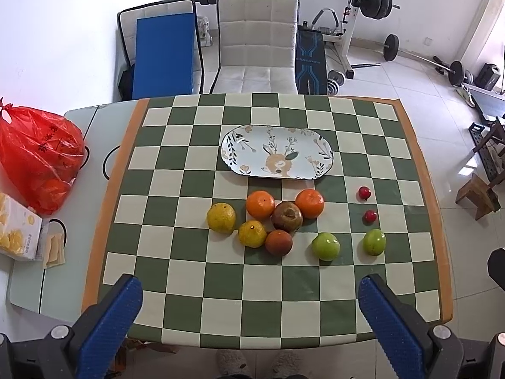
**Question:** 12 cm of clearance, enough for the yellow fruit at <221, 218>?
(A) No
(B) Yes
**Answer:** B

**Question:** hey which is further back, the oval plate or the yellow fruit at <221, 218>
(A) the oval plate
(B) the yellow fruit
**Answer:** A

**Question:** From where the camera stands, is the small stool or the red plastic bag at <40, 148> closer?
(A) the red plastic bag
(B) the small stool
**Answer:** A

